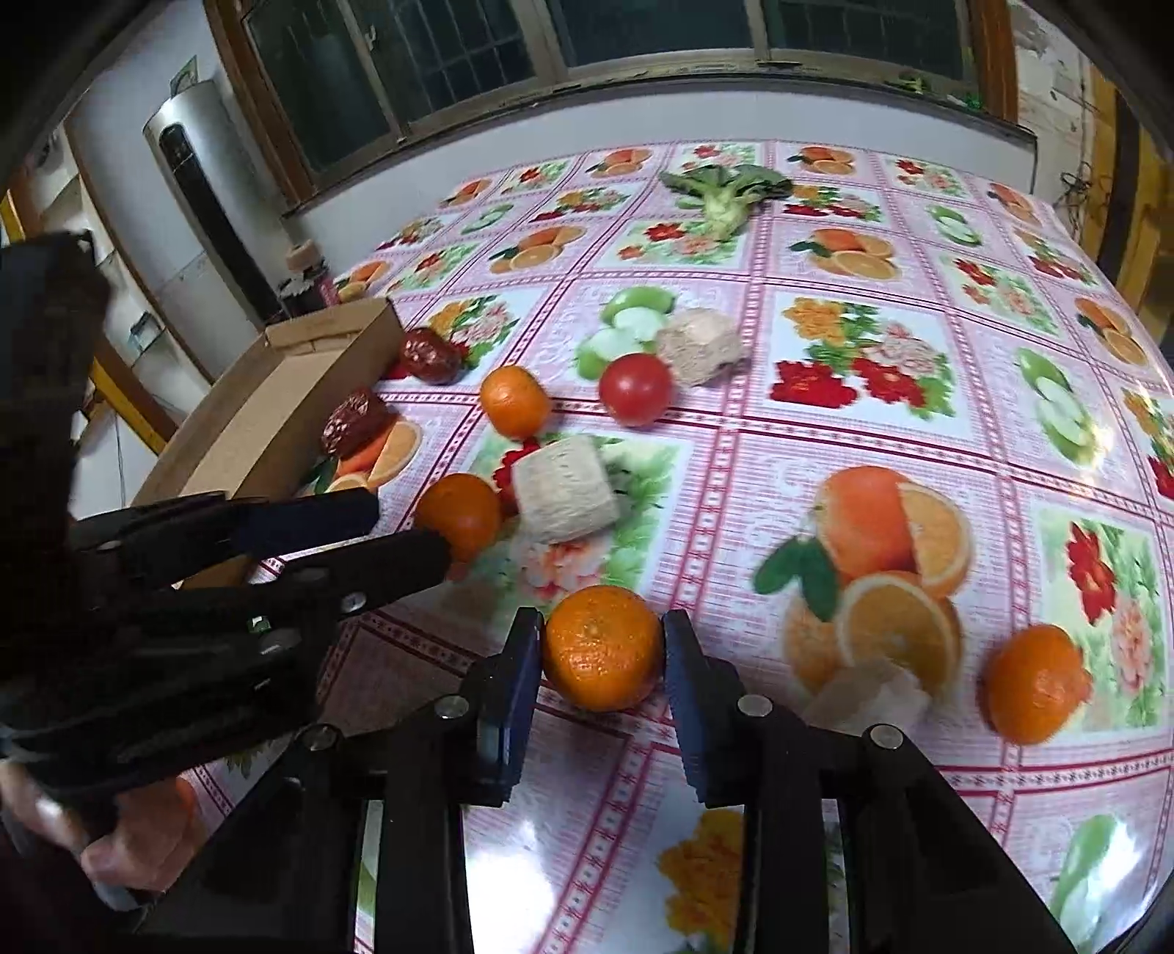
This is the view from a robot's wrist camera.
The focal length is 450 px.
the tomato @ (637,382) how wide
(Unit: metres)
0.030 m.
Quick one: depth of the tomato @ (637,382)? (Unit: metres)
0.170 m.
